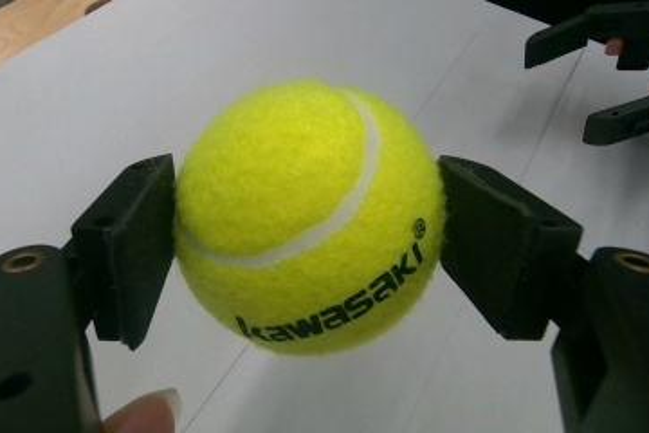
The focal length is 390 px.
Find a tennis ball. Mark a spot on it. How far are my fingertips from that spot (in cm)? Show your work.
Where the fingertips would meet: at (296, 199), depth ≈ 10.8 cm
Tennis ball: at (309, 219), depth ≈ 6.4 cm
Forward = object depth − fingertip depth = 6.4 − 10.8 = -4.4 cm
Right of the fingertips ≈ 0.0 cm
Down from the fingertips ≈ 0.5 cm
Total distance = √(forward² + right² + down²) = √((-4.4)² + 0.0² + 0.5²) = 4.4 cm
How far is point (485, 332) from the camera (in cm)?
23.2
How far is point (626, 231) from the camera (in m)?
0.279
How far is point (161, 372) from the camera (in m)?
0.205
